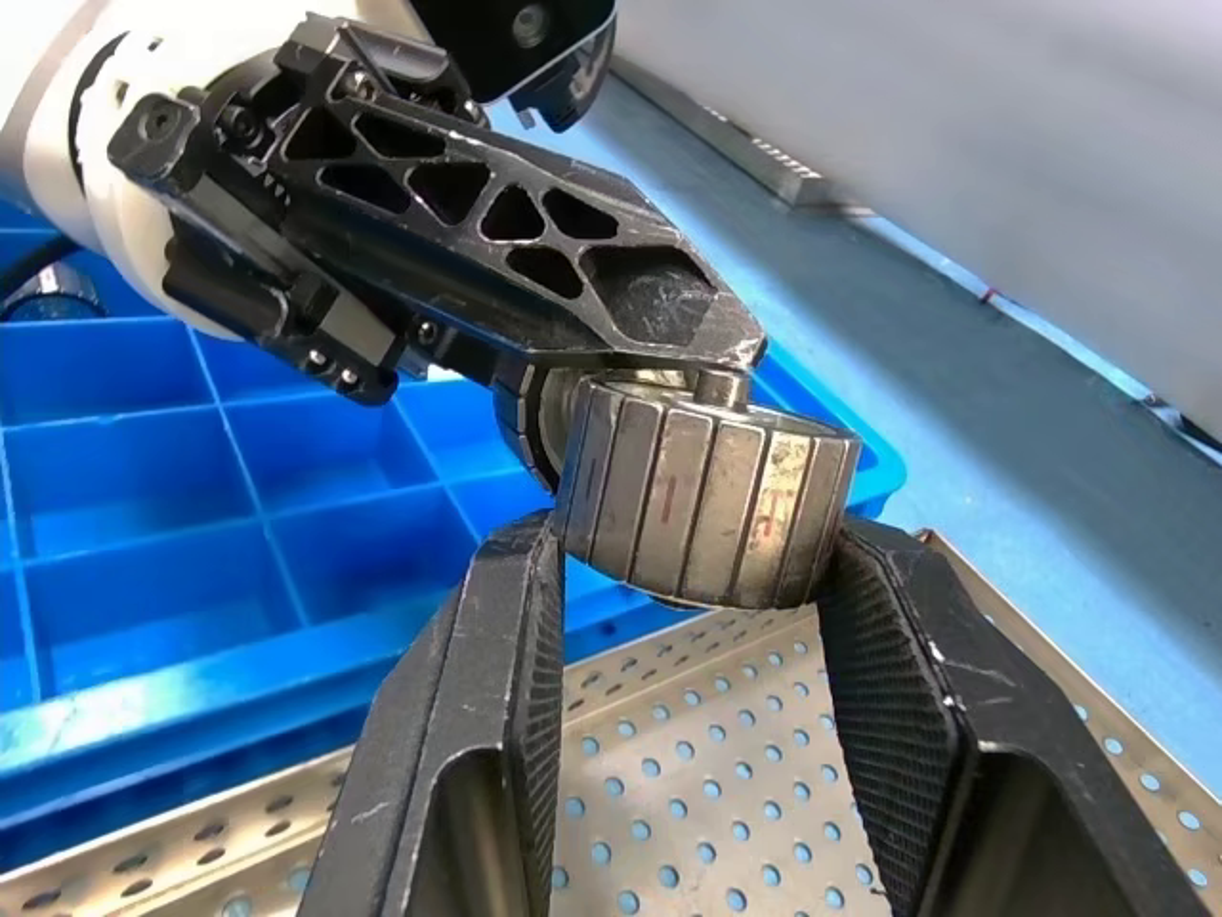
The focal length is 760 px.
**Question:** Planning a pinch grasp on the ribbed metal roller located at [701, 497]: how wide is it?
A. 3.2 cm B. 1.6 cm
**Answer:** A

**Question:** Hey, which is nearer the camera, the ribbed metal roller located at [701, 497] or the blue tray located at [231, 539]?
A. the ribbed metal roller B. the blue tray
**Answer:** A

